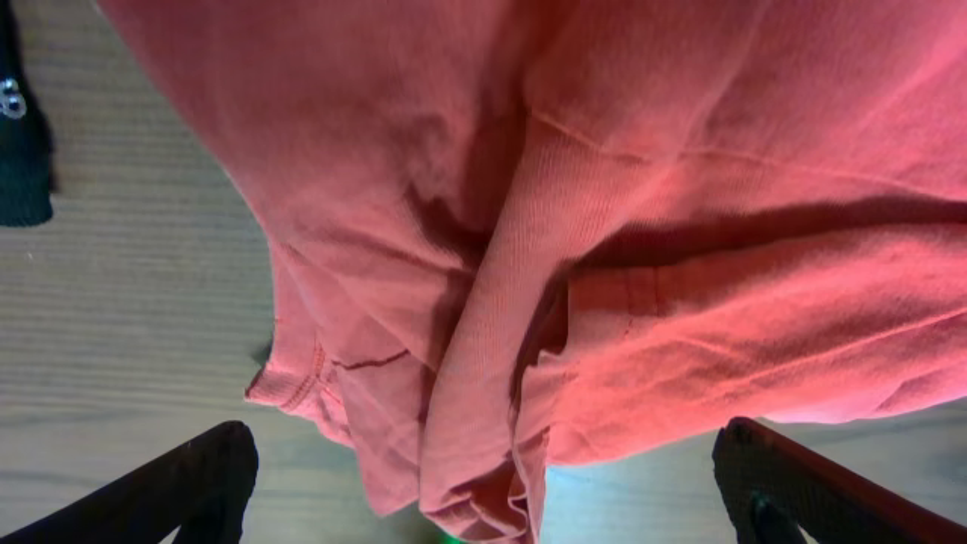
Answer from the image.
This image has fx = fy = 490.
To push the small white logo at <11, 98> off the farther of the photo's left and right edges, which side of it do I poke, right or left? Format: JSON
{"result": "left"}
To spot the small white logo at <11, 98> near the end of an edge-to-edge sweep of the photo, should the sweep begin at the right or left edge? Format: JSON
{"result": "right"}
